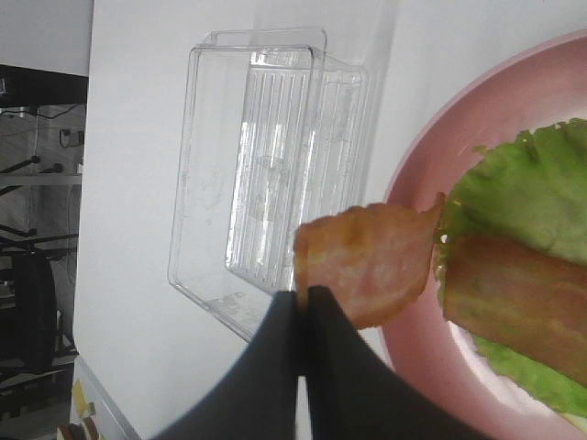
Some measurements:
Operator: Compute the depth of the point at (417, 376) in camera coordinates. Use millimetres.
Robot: about 236 mm
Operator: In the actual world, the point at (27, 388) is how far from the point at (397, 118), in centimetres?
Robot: about 263.9 cm
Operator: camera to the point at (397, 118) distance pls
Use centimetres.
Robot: about 27.0 cm
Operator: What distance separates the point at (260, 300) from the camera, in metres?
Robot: about 0.361 m
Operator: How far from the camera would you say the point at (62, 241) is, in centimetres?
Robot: about 240.8 cm
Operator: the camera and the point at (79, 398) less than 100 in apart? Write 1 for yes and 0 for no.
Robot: 1
